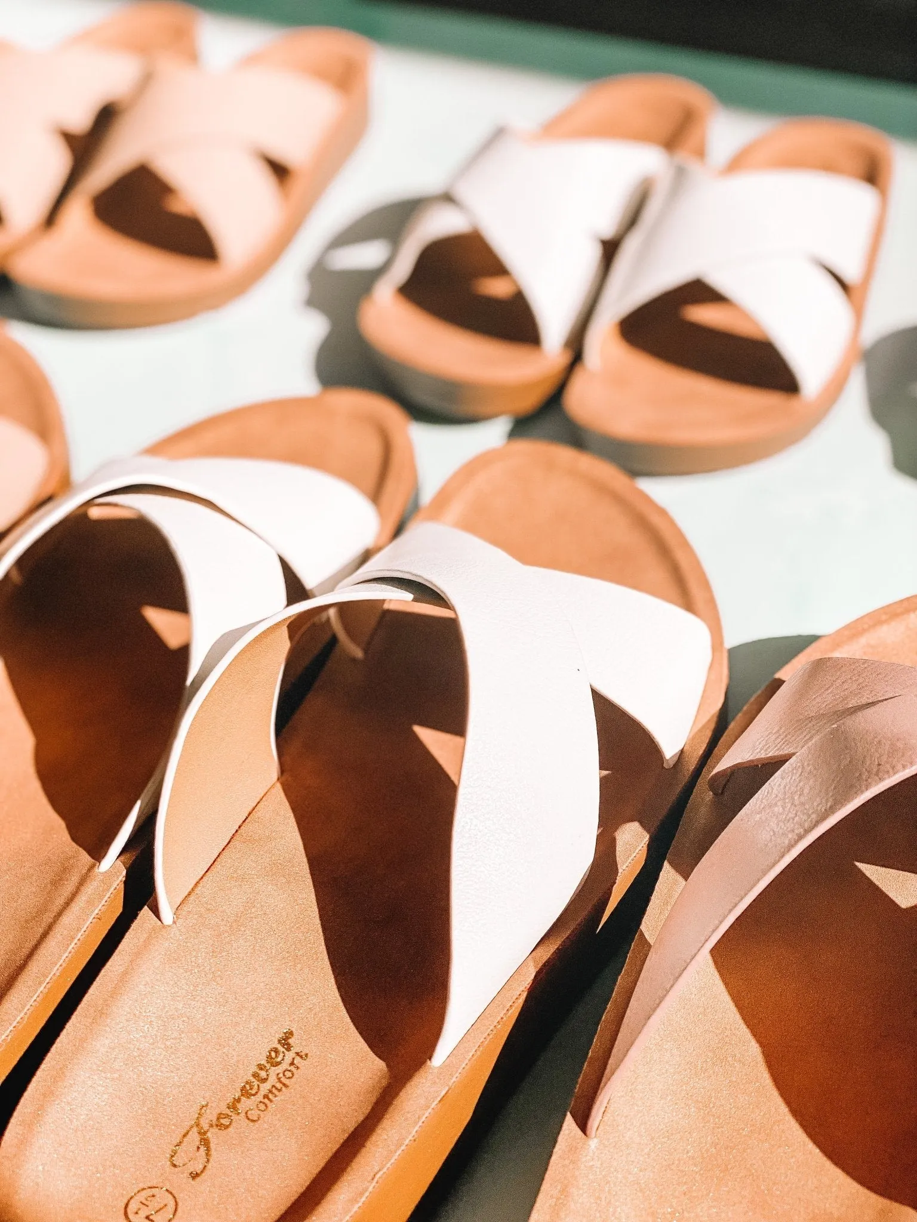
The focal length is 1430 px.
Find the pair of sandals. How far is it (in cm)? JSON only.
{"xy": [668, 292], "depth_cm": 57.6}
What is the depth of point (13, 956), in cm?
42.6
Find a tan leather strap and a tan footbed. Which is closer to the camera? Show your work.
Tan leather strap: pixel (220, 144), depth ≈ 60.6 cm
Tan footbed: pixel (716, 346), depth ≈ 54.9 cm
Compare the depths: 54.9 < 60.6
Closer to the camera: tan footbed
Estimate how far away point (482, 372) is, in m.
0.54
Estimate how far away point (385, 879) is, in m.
0.45
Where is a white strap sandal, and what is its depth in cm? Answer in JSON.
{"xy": [735, 303], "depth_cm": 53.6}
